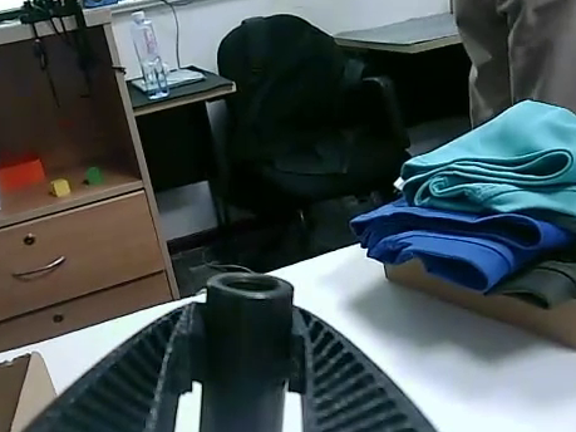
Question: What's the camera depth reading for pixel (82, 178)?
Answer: 1040mm

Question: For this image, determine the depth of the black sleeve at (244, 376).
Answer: 118mm

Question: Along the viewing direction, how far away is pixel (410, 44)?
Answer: 1413mm

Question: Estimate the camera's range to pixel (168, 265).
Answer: 1028mm

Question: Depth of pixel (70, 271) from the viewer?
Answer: 953mm

